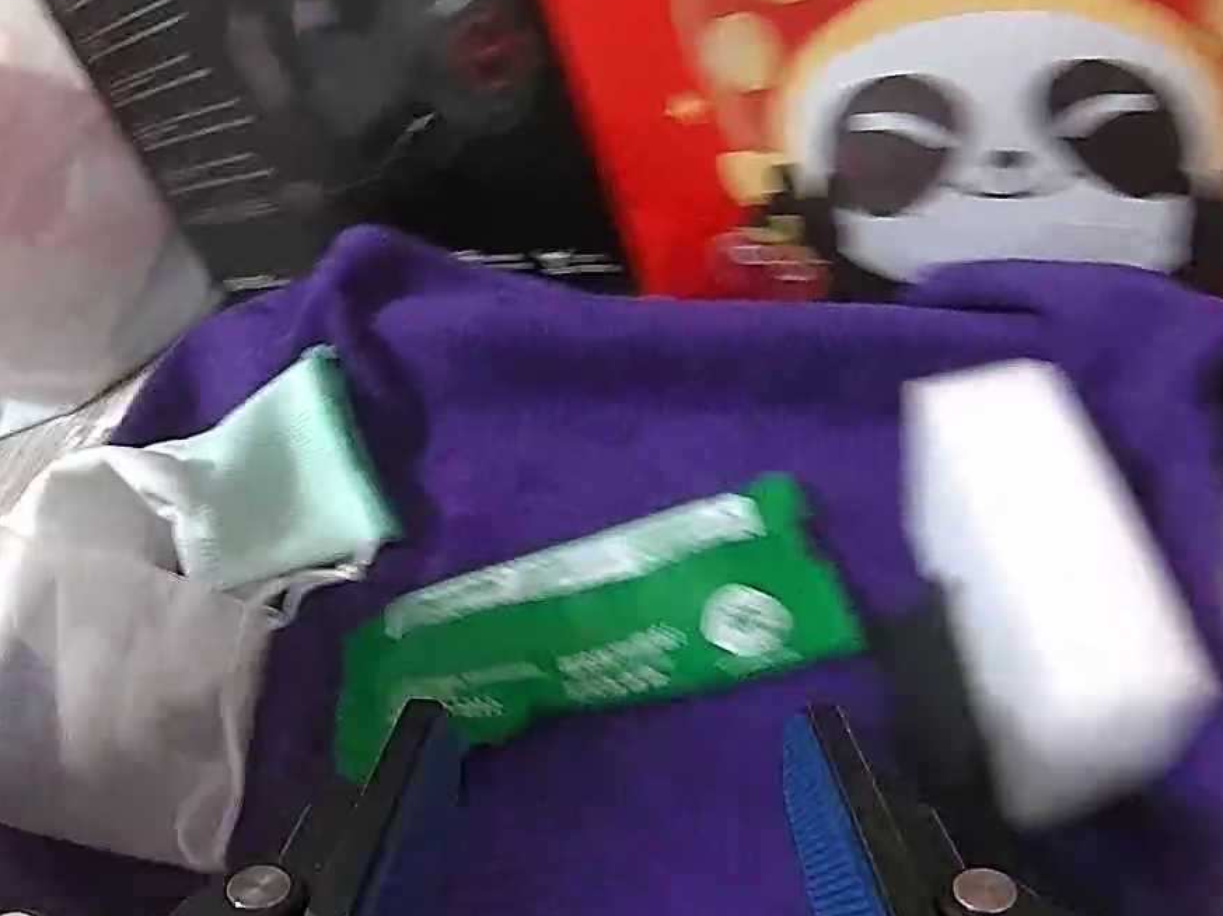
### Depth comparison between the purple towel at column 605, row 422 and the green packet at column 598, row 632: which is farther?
the purple towel

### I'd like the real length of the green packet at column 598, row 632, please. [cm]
13 centimeters

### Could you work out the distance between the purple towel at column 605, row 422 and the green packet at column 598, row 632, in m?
0.07 meters

